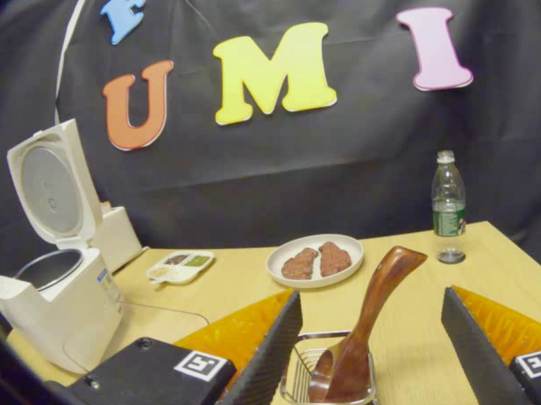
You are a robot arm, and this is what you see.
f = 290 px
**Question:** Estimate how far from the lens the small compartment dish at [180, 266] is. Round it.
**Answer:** About 68 cm.

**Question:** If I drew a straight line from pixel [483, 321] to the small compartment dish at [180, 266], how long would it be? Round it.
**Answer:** About 69 cm.

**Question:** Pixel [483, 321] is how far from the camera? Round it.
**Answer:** About 8 cm.

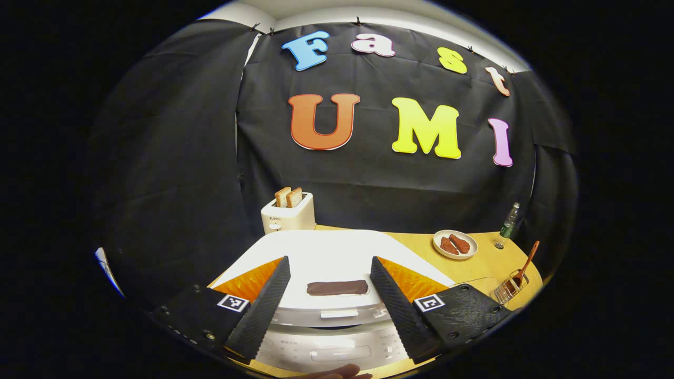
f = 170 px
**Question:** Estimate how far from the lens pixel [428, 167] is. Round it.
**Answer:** About 62 cm.

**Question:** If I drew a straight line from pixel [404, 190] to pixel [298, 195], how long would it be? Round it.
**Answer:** About 42 cm.

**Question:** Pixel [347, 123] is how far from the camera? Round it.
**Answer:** About 62 cm.

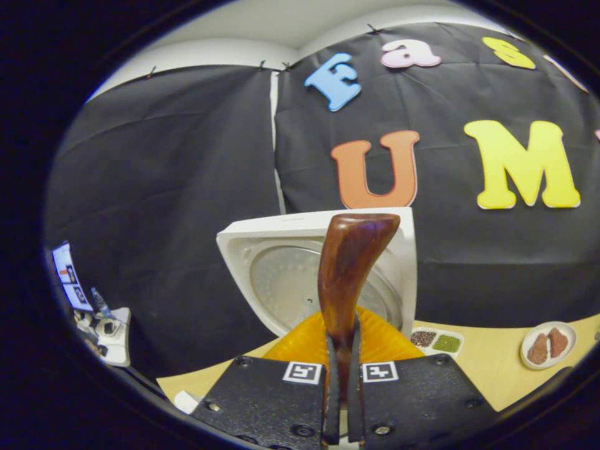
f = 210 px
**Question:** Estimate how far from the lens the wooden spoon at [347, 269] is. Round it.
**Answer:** About 8 cm.

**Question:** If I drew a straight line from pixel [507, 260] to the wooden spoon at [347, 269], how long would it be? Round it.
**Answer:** About 57 cm.

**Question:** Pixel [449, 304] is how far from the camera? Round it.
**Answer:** About 43 cm.

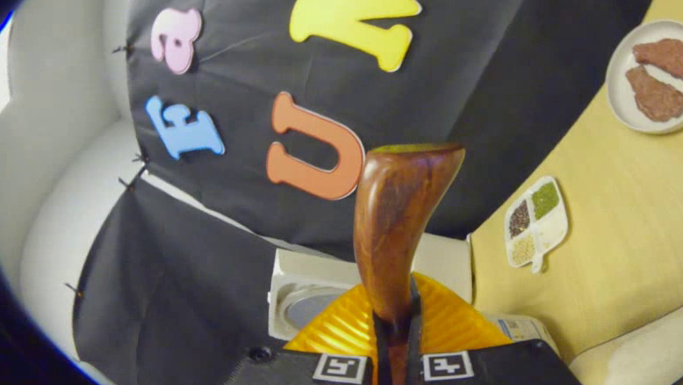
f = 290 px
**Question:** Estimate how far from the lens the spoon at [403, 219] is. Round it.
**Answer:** About 8 cm.

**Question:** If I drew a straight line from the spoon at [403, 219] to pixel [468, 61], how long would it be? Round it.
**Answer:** About 52 cm.

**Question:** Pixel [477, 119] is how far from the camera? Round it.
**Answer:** About 52 cm.

